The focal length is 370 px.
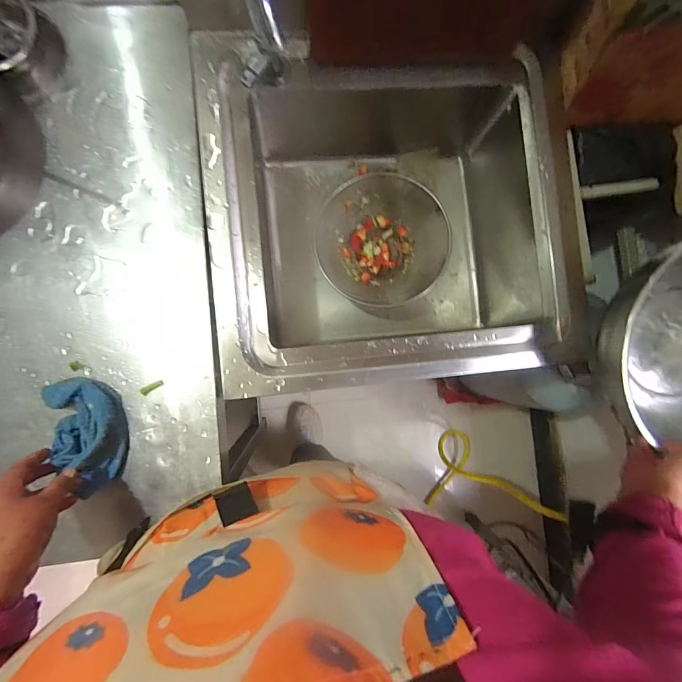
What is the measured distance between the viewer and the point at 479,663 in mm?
171

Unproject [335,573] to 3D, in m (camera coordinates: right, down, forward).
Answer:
(-0.003, 0.131, 0.208)

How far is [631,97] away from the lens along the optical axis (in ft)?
1.92

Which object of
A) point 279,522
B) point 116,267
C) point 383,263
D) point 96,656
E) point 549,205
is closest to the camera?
point 96,656

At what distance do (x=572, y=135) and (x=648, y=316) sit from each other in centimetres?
33.5

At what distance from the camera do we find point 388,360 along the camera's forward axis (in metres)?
0.58

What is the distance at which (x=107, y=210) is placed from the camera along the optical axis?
0.53 m

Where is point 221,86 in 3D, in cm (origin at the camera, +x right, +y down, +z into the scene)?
(-18.1, -38.4, 55.7)

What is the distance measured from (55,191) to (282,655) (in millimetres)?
625

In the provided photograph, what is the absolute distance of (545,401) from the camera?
3.297 ft

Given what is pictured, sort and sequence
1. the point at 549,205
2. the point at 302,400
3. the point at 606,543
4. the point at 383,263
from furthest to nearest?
1. the point at 302,400
2. the point at 383,263
3. the point at 549,205
4. the point at 606,543

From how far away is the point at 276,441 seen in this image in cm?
130.7

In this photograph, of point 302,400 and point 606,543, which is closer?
point 606,543

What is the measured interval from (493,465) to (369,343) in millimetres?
1117

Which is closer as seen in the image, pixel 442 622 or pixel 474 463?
pixel 442 622

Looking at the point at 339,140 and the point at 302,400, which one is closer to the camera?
the point at 339,140

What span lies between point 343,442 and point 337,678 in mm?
1226

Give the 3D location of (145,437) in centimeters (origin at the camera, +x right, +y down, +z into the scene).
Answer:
(-27.8, 13.7, 52.4)

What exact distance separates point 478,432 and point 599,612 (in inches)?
41.82

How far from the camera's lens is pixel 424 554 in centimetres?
22.8

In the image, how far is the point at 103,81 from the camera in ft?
1.76

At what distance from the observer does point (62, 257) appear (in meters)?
0.52

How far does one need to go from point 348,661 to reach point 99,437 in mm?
462
